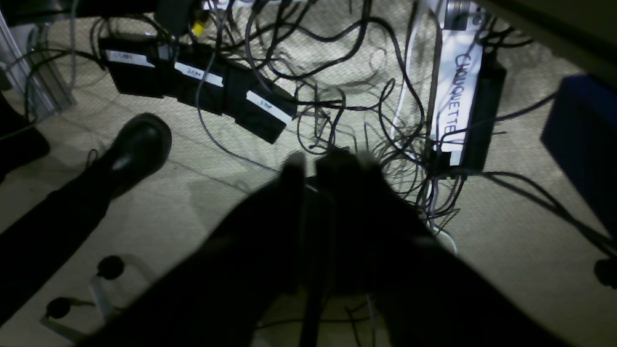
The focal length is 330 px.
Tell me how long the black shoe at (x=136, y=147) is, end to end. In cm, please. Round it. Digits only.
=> 16
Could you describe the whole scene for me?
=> A tangle of thin dark cables spreads over a greyish-beige surface, among several black boxy items with white labels. Someone's dark-clothed leg and black boot come in from the left, and a large, blurry dark shape fills the lower middle. A dark blue object sits at the right edge.
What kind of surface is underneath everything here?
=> A plain greyish-beige surface, probably a floor.
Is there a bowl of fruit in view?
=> No, there isn't.
